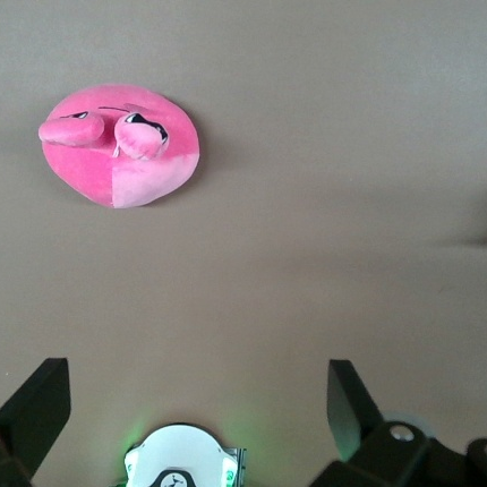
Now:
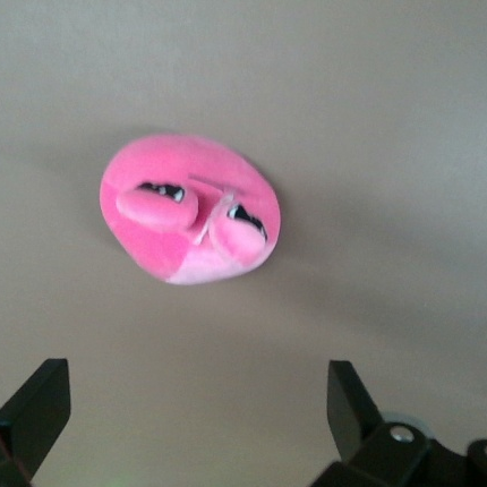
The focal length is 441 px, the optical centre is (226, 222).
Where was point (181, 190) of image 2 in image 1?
[86, 113]
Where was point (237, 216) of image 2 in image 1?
[134, 121]
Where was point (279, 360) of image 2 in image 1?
[241, 263]
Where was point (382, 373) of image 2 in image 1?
[332, 251]
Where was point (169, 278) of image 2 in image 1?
[112, 199]
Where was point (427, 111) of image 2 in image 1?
[297, 12]
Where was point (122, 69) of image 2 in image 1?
[41, 50]
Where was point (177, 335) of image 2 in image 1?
[149, 264]
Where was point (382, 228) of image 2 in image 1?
[291, 123]
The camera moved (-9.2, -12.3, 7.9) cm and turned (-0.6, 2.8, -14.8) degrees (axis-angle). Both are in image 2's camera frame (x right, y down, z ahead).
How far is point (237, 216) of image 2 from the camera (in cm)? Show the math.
In image 1: (134, 121)
Lens distortion: small
Corrected for the turn = (134, 121) rotated by (0.6, -2.8, 14.8) degrees = (141, 92)
Disparity in y = 92 - 216 = -124 px
Pixels from centre = 92 - 222 = -130 px
Depth = (focal length × move down - pixels from centre × move ahead) / disparity = (441 × (-12.3) - (-130) × 7.9) / (-124) = (-5424.3 - (-1027)) / (-124) = -4397.3 / (-124) = 35.5 cm
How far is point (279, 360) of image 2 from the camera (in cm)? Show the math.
In image 1: (241, 263)
Lens distortion: small
Corrected for the turn = (241, 263) rotated by (0.6, -2.8, 14.8) degrees = (209, 258)
Disparity in y = 258 - 360 = -102 px
Pixels from centre = 258 - 222 = 36 px
Depth = (focal length × move down - pixels from centre × move ahead) / disparity = (441 × (-12.3) - 36 × 7.9) / (-102) = (-5424.3 - 284.4) / (-102) = -5708.7 / (-102) = 56.0 cm
